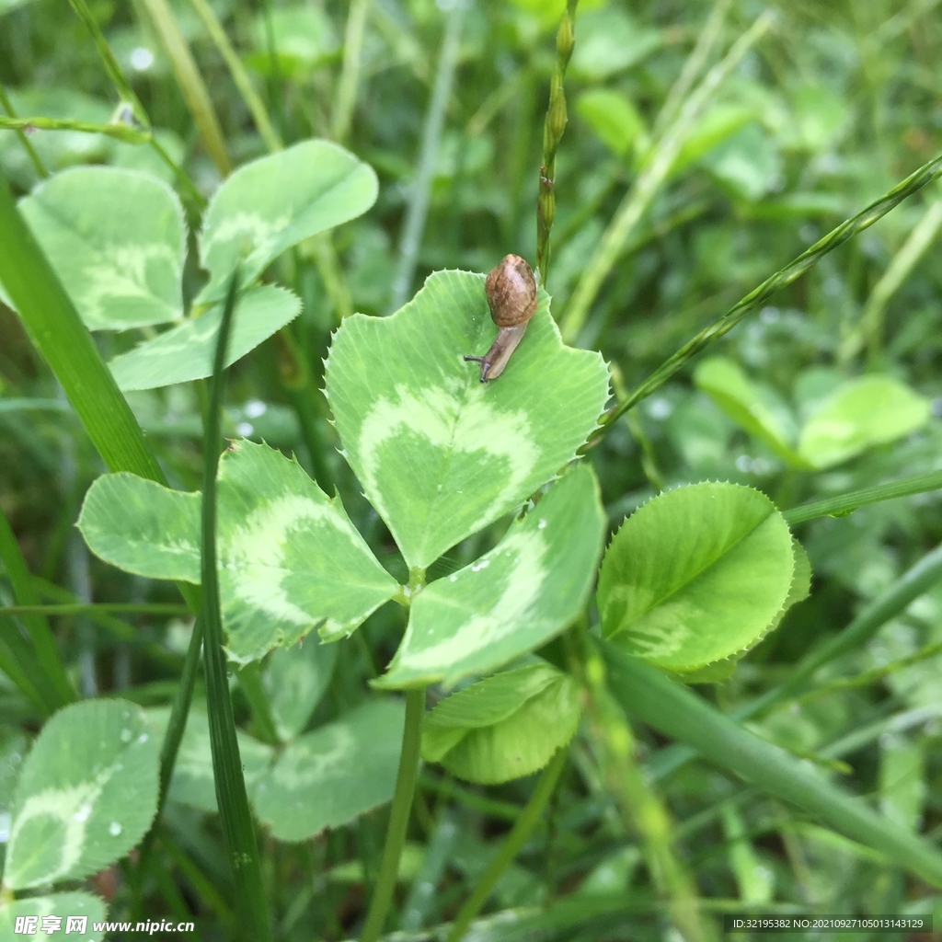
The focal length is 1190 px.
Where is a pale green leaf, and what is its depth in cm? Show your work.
Pixel: (253, 547)
Opposite edges: (86, 497), (392, 592)
Size in the image = sqrt((392 - 86)**2 + (592 - 497)**2) = 320 px
True size ~ 2.3 cm
Depth = focal length * true size / size in the image = 1190 * 2.3 / 320 = 8.6 cm
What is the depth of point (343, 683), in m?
0.124
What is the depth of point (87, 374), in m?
0.085
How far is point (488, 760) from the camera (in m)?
0.088
